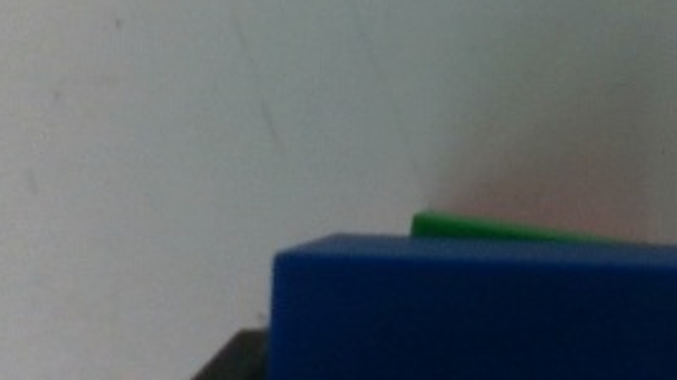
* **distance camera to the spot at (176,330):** 25.6 centimeters
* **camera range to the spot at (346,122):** 25.3 centimeters
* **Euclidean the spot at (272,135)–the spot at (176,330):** 4.7 centimeters
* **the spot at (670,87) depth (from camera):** 24.9 centimeters
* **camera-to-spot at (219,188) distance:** 25.5 centimeters
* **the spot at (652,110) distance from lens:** 24.9 centimeters
